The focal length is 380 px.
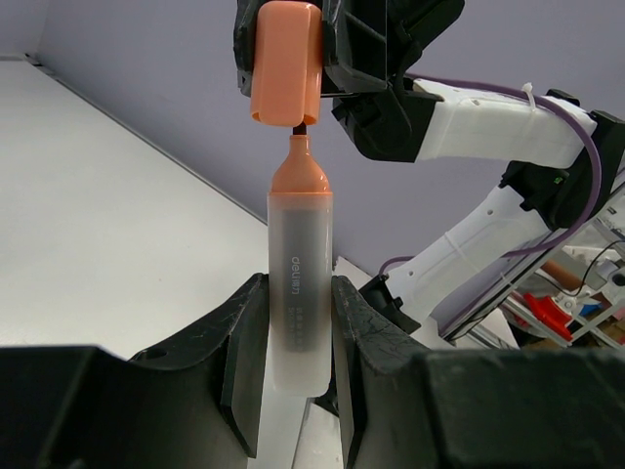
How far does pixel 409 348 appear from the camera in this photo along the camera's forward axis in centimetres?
7.7

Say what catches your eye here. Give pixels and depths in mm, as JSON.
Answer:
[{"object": "translucent grey plastic highlighter", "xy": [300, 264], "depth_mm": 139}, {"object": "orange plastic cap", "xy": [285, 61], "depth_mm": 126}]

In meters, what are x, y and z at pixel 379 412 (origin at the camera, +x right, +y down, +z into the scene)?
(0.009, 0.024, 0.053)

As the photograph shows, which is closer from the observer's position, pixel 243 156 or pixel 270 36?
pixel 270 36

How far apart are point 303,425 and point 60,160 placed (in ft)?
1.637

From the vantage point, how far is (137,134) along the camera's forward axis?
736mm

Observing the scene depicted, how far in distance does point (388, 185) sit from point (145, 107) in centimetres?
51.1

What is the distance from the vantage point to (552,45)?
1.986ft

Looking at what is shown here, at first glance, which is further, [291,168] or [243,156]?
[243,156]

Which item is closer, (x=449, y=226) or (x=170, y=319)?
(x=170, y=319)

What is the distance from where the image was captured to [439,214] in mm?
760

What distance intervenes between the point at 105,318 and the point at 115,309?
17mm

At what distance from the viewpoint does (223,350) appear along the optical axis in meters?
0.077

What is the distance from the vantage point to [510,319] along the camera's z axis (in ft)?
4.192

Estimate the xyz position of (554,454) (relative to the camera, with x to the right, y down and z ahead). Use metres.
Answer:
(0.018, 0.016, 0.029)

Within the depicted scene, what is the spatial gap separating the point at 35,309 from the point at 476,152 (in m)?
0.448

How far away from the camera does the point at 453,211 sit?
753mm

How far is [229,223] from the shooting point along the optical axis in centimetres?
68.9
